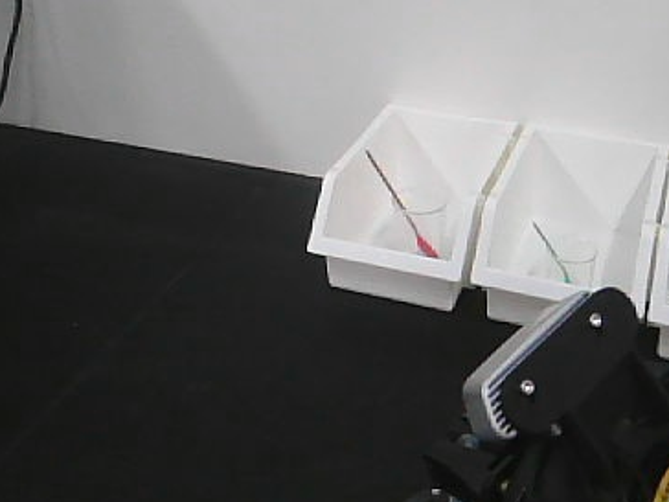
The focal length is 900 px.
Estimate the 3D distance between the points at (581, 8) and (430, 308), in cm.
34.0
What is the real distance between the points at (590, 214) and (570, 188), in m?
0.04
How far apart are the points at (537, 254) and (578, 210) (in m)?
0.08
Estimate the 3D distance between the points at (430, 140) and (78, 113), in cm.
50.6
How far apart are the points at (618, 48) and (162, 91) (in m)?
0.57
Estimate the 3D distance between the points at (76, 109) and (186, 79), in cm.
19.5
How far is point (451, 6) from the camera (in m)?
0.98
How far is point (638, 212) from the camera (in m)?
0.97
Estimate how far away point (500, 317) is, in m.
0.85
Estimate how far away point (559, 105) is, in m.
0.98
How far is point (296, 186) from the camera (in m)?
1.10
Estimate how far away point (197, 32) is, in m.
1.09
